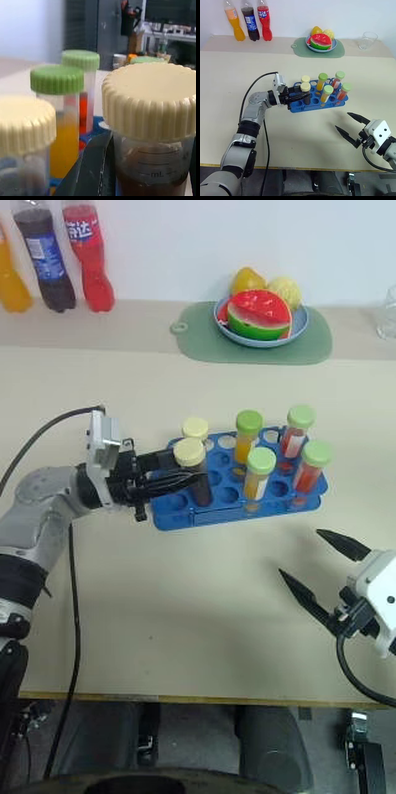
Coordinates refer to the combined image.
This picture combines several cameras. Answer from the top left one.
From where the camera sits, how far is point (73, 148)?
7.40 inches

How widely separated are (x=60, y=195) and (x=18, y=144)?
45 mm

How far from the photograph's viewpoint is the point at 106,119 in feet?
0.248

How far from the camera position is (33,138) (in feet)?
0.341

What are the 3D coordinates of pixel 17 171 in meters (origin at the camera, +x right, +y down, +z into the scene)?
(-0.034, 0.031, 0.109)

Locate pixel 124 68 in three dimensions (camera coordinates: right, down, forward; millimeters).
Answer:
(9, -10, 87)

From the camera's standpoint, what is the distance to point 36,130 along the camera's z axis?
0.105 metres

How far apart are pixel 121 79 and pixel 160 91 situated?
0.046 ft

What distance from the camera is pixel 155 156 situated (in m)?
0.072

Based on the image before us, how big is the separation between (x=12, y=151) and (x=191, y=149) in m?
0.068

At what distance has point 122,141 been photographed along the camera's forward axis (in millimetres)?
76

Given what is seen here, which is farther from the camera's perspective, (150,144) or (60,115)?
(60,115)

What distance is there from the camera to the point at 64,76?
16.7 centimetres

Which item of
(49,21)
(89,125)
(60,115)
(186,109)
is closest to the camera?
(186,109)

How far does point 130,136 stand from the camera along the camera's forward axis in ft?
0.226

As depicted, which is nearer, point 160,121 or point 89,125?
point 160,121

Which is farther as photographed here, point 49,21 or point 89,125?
point 49,21

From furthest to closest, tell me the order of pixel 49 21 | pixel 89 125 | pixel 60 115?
pixel 49 21 → pixel 89 125 → pixel 60 115

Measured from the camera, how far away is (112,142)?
0.281 feet

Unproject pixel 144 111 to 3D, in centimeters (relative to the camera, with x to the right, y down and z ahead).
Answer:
(1.2, 0.4, 6.4)

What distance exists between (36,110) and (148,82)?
6.2cm
